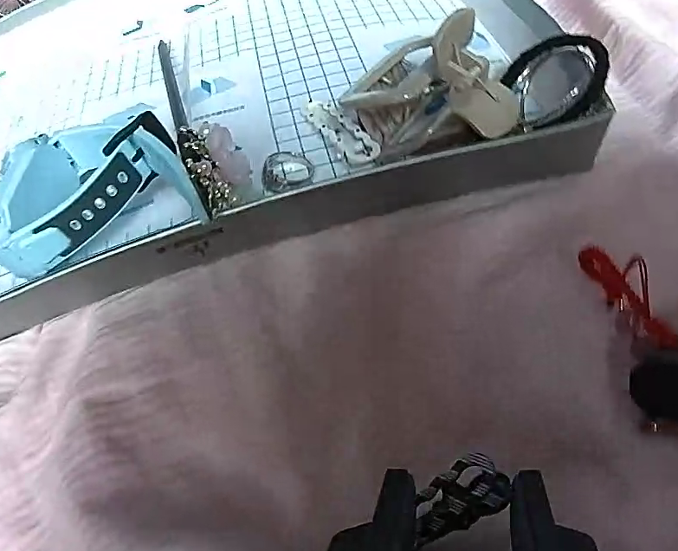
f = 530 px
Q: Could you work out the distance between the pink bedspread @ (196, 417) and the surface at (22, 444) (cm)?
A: My estimate is 6.8 cm.
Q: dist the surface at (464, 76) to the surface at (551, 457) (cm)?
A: roughly 13.1 cm
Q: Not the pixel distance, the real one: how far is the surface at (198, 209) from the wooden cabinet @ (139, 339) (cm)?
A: I don't see a wooden cabinet.
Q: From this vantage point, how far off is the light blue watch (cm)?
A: I'd estimate 16.9 cm.
